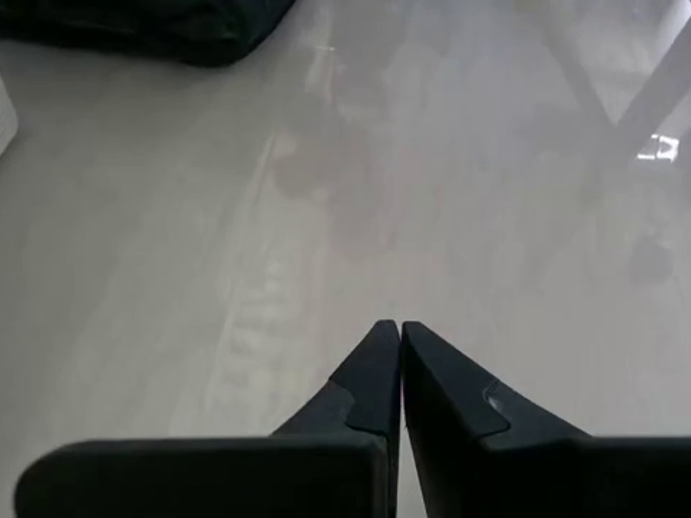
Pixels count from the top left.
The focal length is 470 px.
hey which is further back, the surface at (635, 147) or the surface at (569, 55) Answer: surface at (569, 55)
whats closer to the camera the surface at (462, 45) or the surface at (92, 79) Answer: surface at (92, 79)
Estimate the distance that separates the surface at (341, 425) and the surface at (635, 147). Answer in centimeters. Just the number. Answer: 32.1
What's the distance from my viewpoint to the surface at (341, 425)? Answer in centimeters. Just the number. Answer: 6.0
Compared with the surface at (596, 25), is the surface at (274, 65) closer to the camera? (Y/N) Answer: Y
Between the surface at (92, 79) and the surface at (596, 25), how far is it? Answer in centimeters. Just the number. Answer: 38.9
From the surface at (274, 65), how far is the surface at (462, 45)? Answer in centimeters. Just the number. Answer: 14.5
